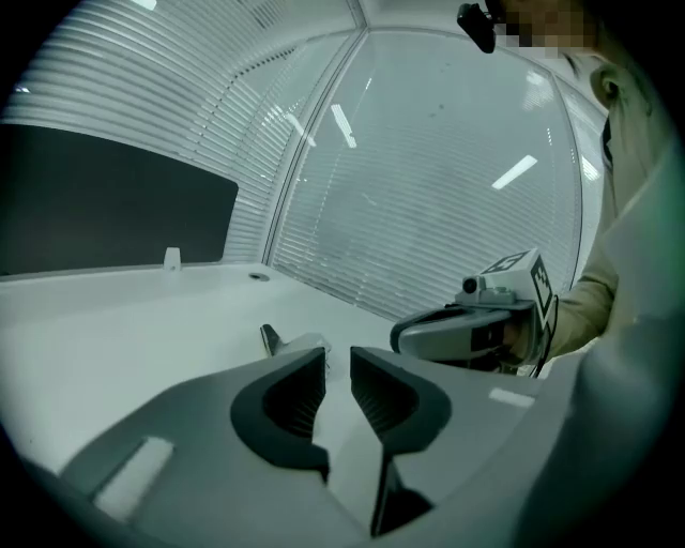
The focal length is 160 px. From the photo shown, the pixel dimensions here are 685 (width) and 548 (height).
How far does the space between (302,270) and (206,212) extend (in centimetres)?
39.0

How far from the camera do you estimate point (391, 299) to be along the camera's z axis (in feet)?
1.722

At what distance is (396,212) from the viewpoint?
0.504 metres

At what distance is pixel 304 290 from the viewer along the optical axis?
50.3 centimetres

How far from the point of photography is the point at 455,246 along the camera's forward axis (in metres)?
0.448

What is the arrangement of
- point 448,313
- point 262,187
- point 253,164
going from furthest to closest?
point 262,187, point 253,164, point 448,313

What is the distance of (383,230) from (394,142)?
34.3cm

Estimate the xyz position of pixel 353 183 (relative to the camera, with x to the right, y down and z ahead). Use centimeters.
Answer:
(4.0, -32.8, 54.7)

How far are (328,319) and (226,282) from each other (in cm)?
28.1

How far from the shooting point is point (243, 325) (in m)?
0.244

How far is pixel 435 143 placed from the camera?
0.436 meters

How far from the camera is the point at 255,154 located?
441 mm

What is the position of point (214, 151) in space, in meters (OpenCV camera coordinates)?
(-0.357, -0.339, 0.314)

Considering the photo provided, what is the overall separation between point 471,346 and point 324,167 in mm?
701

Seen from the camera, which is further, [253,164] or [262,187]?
[262,187]

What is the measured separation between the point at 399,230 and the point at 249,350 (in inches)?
19.99

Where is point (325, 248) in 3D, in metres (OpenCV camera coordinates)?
(-0.063, -0.090, 0.597)

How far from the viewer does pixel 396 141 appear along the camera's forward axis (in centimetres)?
48.1

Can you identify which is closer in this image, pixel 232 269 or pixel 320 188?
pixel 232 269

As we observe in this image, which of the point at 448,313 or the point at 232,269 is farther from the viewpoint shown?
the point at 232,269

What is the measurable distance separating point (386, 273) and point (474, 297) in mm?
375

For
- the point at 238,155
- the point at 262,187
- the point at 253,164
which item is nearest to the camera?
the point at 238,155

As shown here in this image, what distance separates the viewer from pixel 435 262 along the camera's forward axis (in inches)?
18.63
